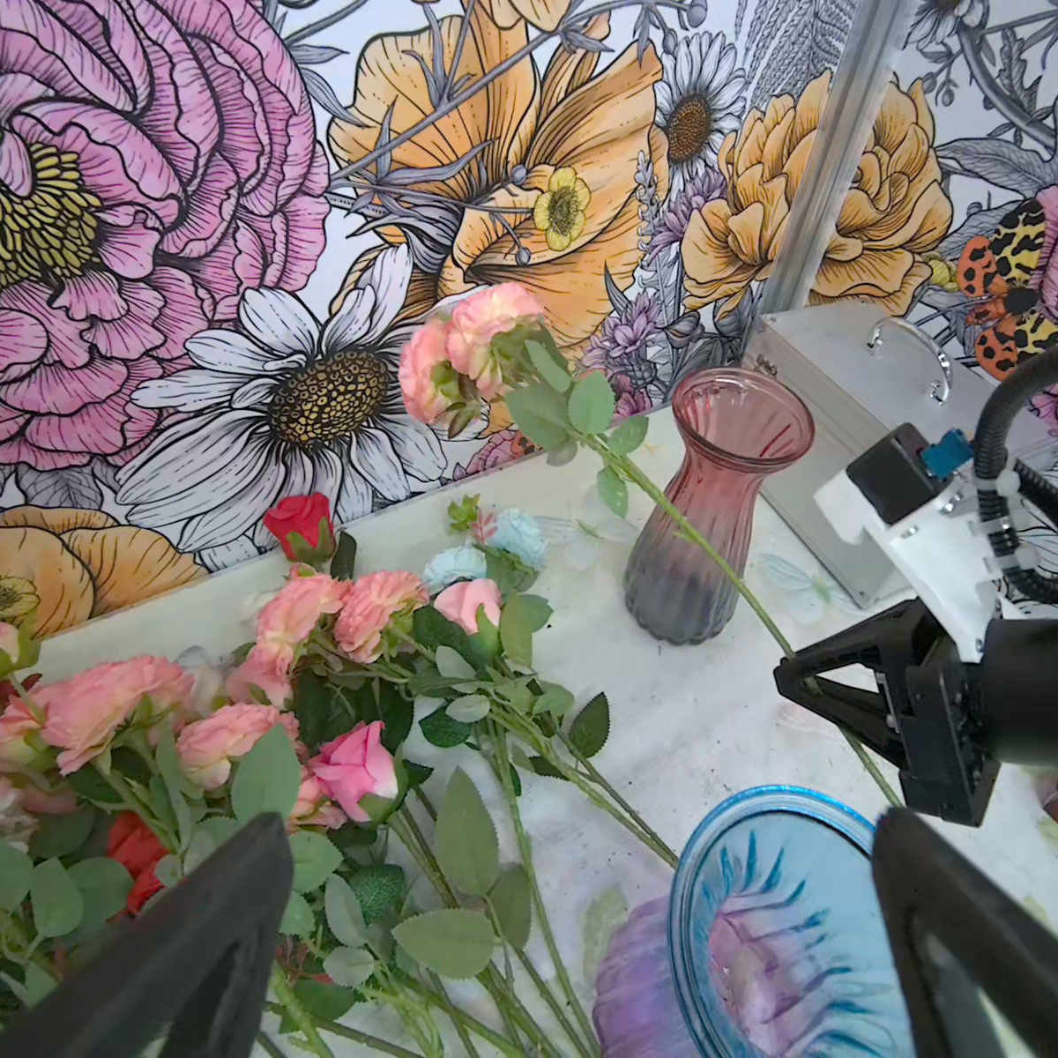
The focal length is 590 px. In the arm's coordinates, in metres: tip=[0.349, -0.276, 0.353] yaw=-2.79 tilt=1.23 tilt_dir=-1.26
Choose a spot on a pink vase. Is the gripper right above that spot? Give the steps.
Pink vase: at (745, 424)
Going straight down, the gripper lands at: (524, 1037)
Gap right in the picture ≈ 0.126 m
Gap up in the picture ≈ 0.298 m
Picture right, in the arm's axes = (cos(yaw), sin(yaw)) = (cos(-2.79), sin(-2.79)) = (-0.939, -0.344)
Picture up, in the arm's axes = (-sin(yaw), cos(yaw)) = (0.344, -0.939)
Move = gap right · picture right + gap up · picture up = 0.126 · (-0.939, -0.344) + 0.298 · (0.344, -0.939) = (-0.016, -0.323) m
Target = tip + move = (0.349, -0.276) + (-0.016, -0.323) = (0.333, -0.599) m
Distance to move = √((-0.016)² + (-0.323)²) = 0.323 m
Lined up (within 0.02 m)? 0.323 ≥ 0.02, so no
